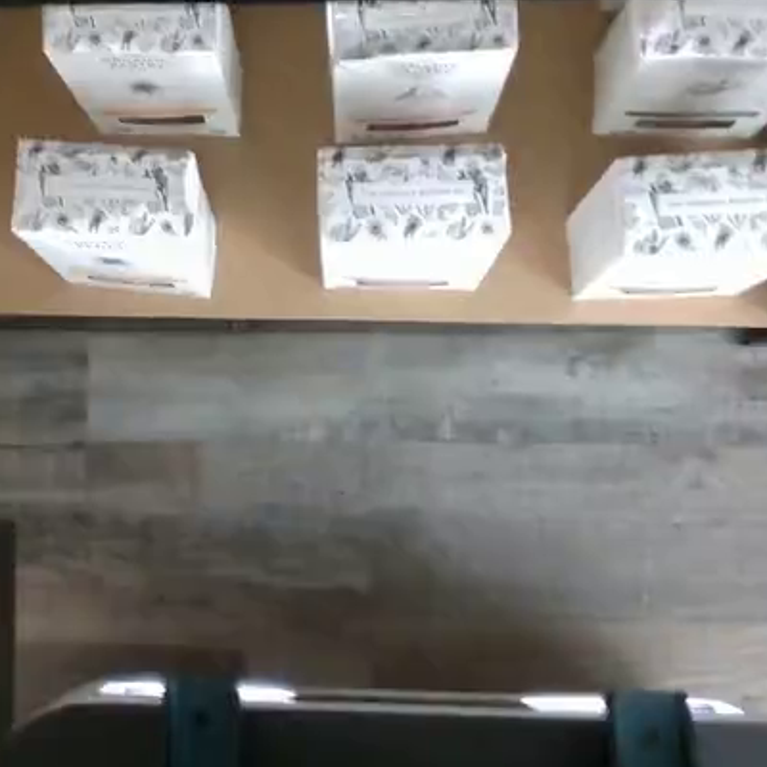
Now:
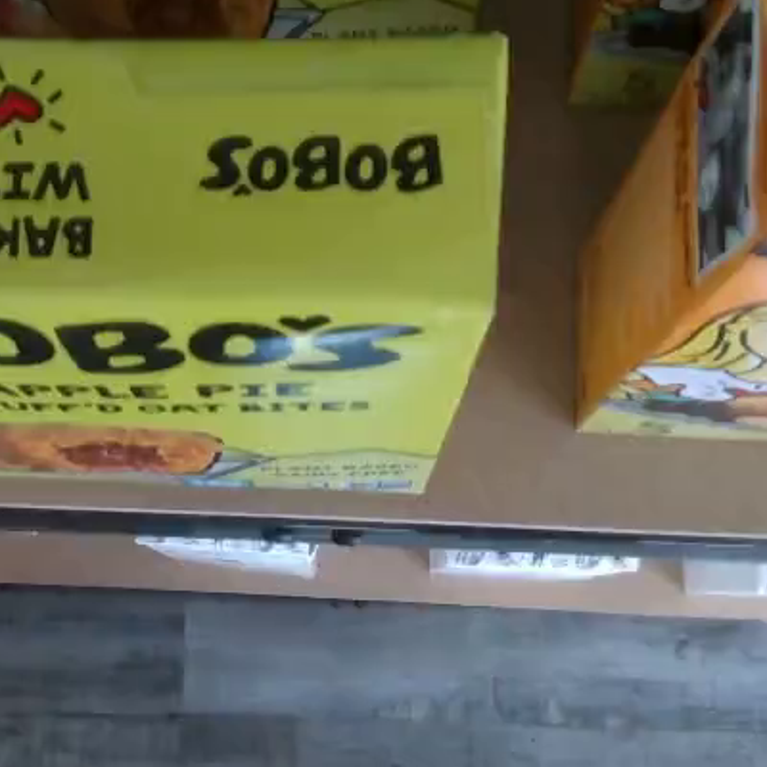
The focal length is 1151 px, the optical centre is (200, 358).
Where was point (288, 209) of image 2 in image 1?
out of view
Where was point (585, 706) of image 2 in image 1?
[477, 422]
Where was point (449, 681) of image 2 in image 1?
[347, 403]
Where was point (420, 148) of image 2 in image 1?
out of view
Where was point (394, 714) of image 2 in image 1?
[292, 436]
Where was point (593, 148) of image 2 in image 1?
out of view
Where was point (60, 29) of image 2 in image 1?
out of view
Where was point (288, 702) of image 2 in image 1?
[190, 428]
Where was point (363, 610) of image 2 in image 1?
[264, 339]
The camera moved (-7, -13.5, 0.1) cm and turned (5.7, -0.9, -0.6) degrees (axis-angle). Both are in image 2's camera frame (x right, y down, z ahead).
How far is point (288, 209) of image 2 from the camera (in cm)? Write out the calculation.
In image 1: out of view, so can't triangulate
Depth ≈ 18.0 cm
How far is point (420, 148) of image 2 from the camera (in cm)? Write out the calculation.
In image 1: out of view, so can't triangulate
Depth ≈ 17.9 cm
